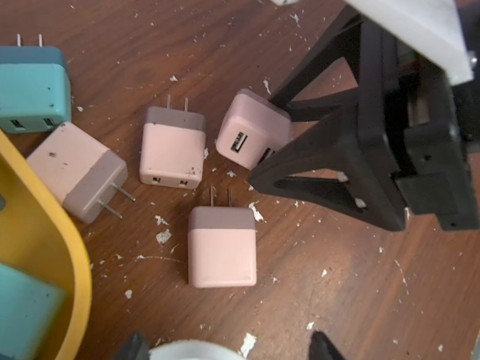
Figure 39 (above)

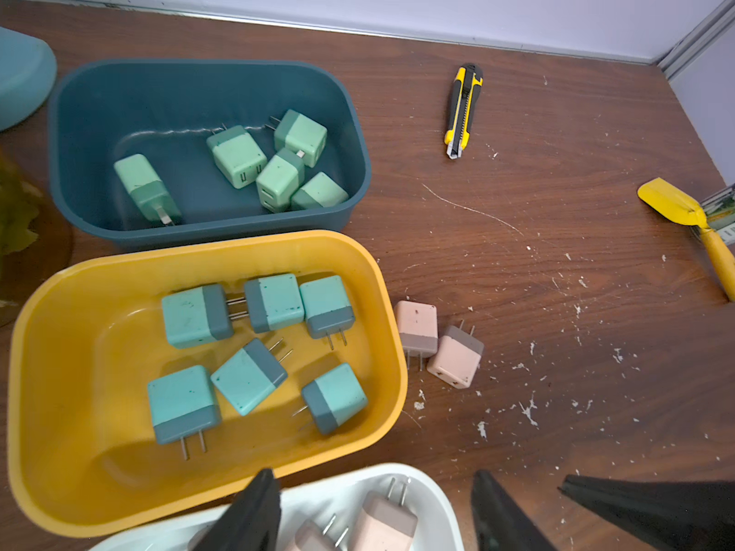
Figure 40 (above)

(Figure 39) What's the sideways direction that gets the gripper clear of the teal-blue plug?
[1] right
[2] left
[1]
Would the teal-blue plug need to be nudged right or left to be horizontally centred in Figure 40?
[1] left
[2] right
[2]
